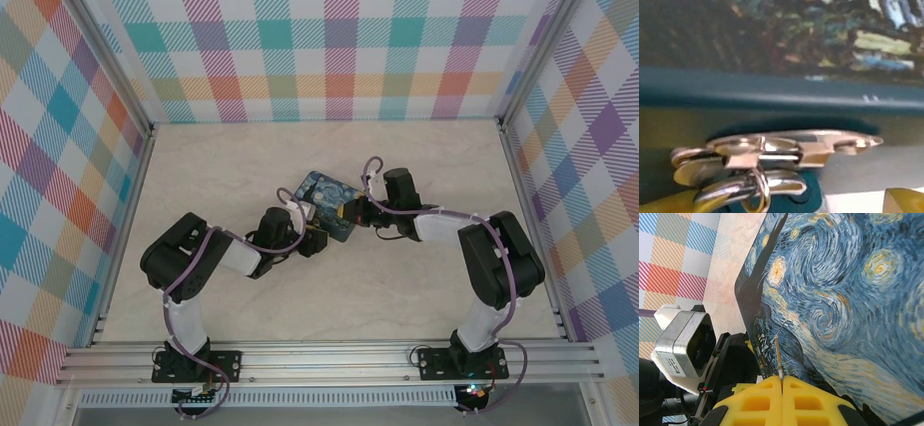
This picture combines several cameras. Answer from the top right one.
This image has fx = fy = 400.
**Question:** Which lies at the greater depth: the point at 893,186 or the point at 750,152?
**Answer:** Looks like the point at 893,186.

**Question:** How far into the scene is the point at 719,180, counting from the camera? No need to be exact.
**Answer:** Somewhere near 0.08 metres.

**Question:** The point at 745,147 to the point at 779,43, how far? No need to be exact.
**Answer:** I'd say 0.02 metres.

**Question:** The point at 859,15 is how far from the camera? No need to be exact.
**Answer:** The point at 859,15 sits about 0.06 metres away.

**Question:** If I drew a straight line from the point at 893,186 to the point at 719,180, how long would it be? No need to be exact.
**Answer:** approx 0.07 metres

